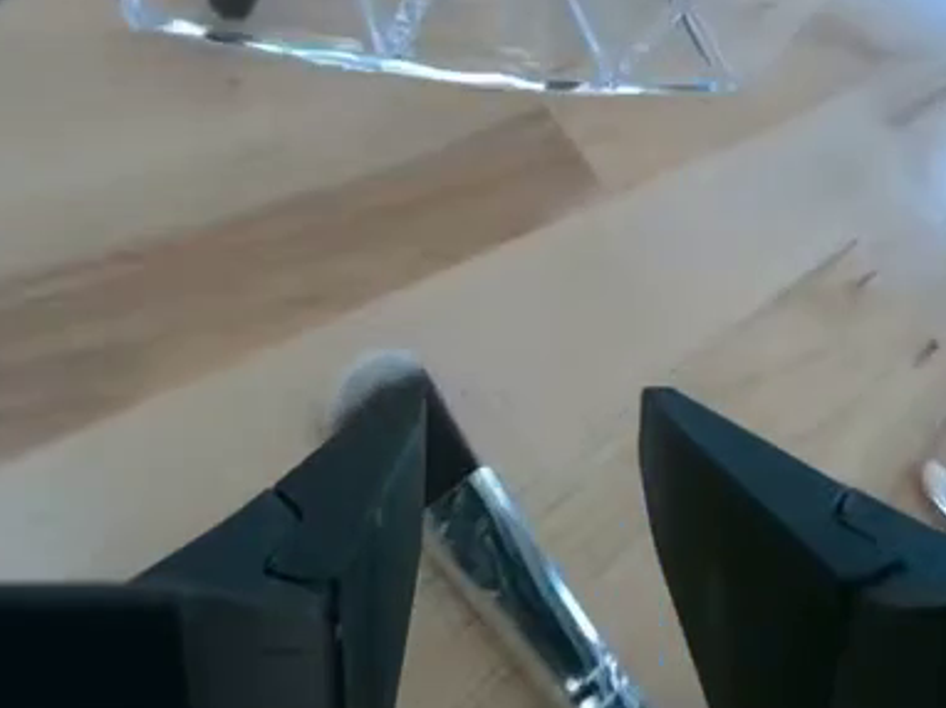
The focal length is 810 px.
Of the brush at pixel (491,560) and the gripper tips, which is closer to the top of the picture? The gripper tips.
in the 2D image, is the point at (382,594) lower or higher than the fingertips Lower.
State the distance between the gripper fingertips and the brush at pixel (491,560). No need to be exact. 0.04 m.
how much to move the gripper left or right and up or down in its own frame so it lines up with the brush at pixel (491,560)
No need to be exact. Left: 0.01 m; down: 0.04 m.
